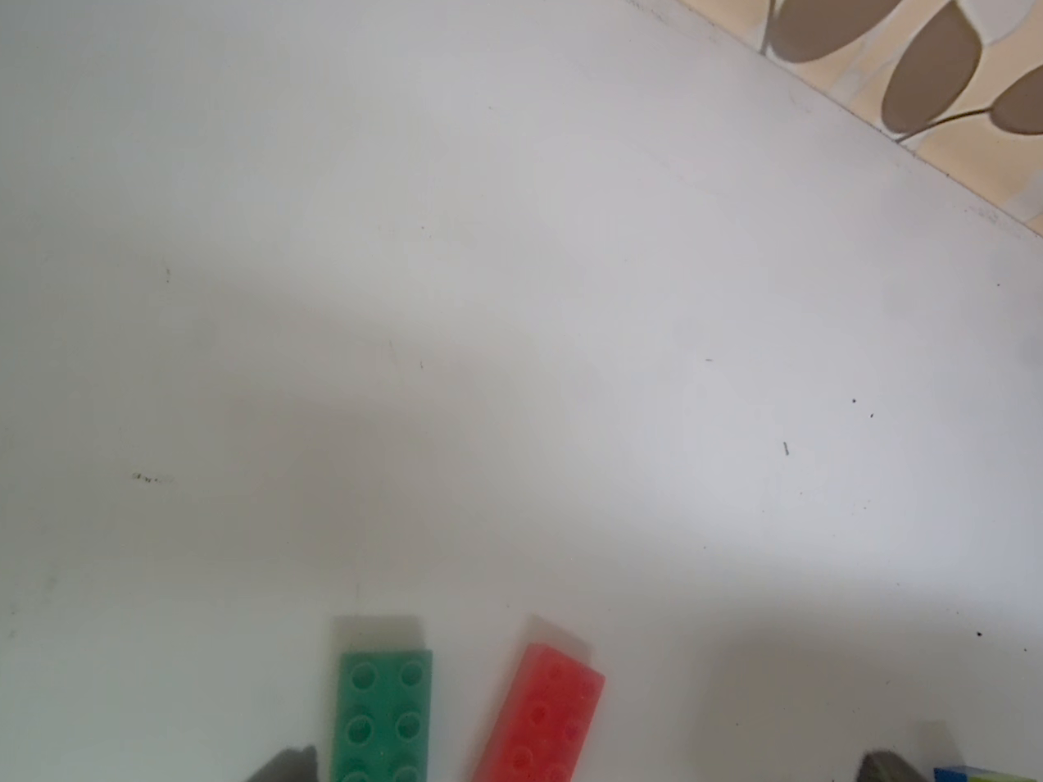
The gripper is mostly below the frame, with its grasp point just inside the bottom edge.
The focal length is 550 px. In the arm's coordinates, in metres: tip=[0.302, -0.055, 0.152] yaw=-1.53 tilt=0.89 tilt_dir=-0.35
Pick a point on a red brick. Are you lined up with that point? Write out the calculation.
Red brick: pixel (537, 746)
Where the gripper would land if lowered straight down: (433, 718)
Gap right in the picture ≈ 0.036 m
Gap up in the picture ≈ -0.008 m
Picture right, in the arm's axes = (cos(yaw), sin(yaw)) = (cos(-1.53), sin(-1.53)) = (0.041, -0.999)
Picture up, in the arm's axes = (-sin(yaw), cos(yaw)) = (0.999, 0.041)
Move = gap right × picture right + gap up × picture up = 0.036 × (0.041, -0.999) + (-0.008) × (0.999, 0.041) = (-0.007, -0.036) m
Goal = tip + move = (0.302, -0.055) + (-0.007, -0.036) = (0.295, -0.091) m
Distance to move = √((-0.007)² + (-0.036)²) = 0.037 m
Lined up (within 0.02 m)? 0.037 ≥ 0.02, so no
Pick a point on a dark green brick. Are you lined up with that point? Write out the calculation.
Dark green brick: pixel (379, 758)
Where the gripper would land if lowered straight down: (433, 718)
Gap right in the picture ≈ -0.020 m
Gap up in the picture ≈ -0.010 m
Picture right, in the arm's axes = (cos(yaw), sin(yaw)) = (cos(-1.53), sin(-1.53)) = (0.041, -0.999)
Picture up, in the arm's axes = (-sin(yaw), cos(yaw)) = (0.999, 0.041)
Move = gap right × picture right + gap up × picture up = -0.020 × (0.041, -0.999) + (-0.010) × (0.999, 0.041) = (-0.011, 0.020) m
Goal = tip + move = (0.302, -0.055) + (-0.011, 0.020) = (0.291, -0.035) m
Distance to move = √((-0.011)² + 0.020²) = 0.023 m
Lined up (within 0.02 m)? 0.023 ≥ 0.02, so no
